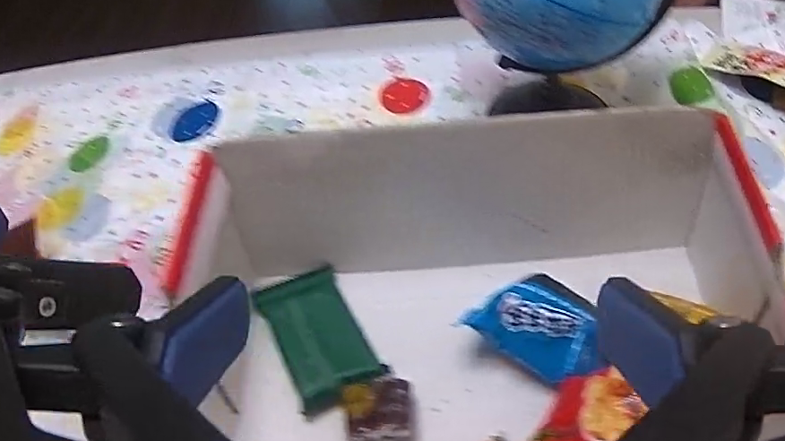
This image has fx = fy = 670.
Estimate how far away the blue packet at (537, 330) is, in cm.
35.0
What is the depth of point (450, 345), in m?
0.363
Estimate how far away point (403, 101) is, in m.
0.540
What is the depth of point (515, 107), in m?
0.499
